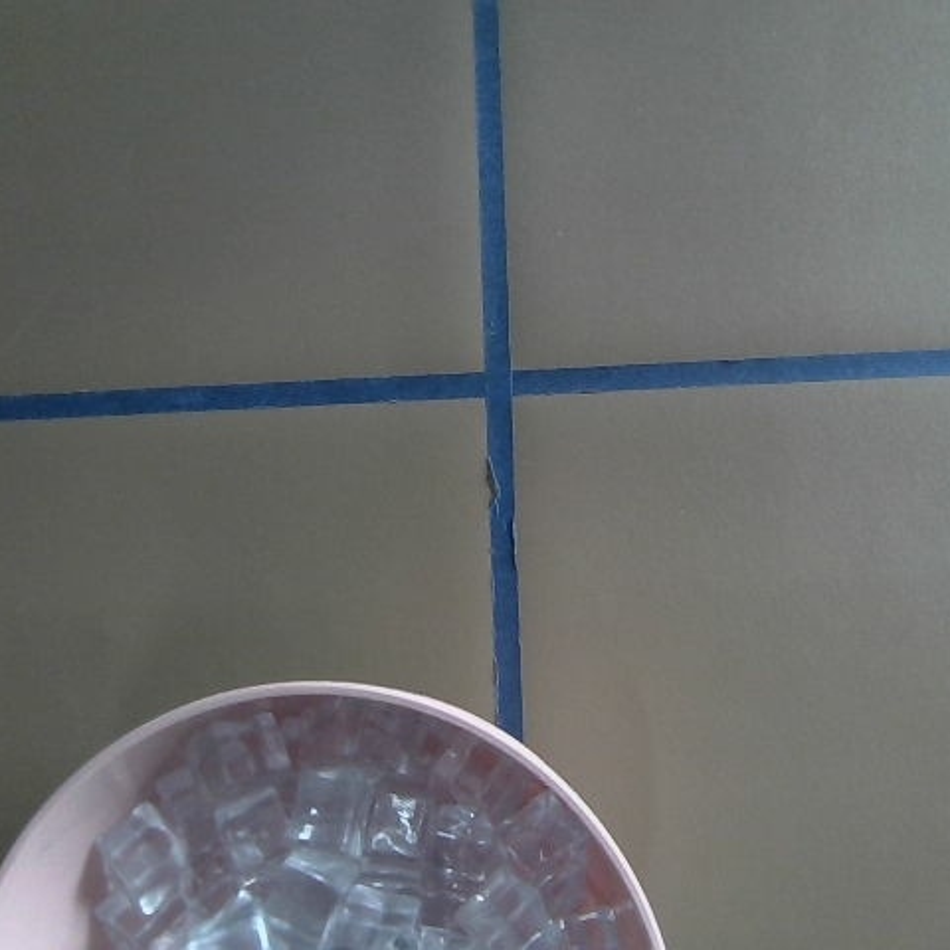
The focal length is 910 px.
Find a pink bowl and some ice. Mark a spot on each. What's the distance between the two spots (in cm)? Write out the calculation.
Pink bowl: at (36, 909), depth ≈ 27.4 cm
Ice: at (252, 826), depth ≈ 29.4 cm
Difference in the image plane ≈ 6.1 cm
Depth difference = 29.4 − 27.4 = 2.0 cm
Total distance = √(difference in the image plane² + depth difference²) = √(6.1² + 2.0²) = 6.4 cm
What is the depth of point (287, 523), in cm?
35.7
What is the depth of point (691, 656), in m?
0.349
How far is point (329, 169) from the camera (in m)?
0.364
